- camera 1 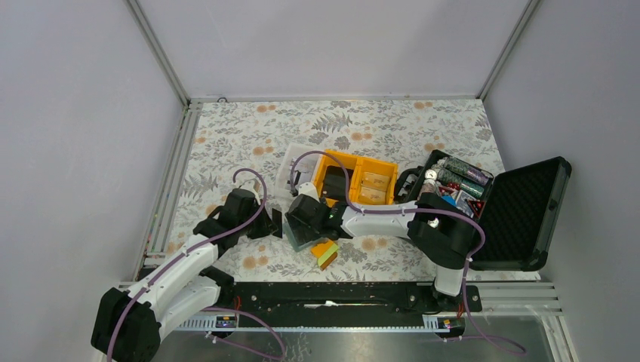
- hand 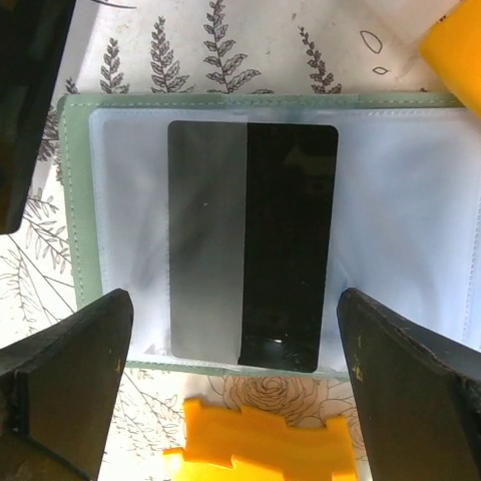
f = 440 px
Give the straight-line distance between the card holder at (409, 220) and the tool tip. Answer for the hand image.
0.065 m
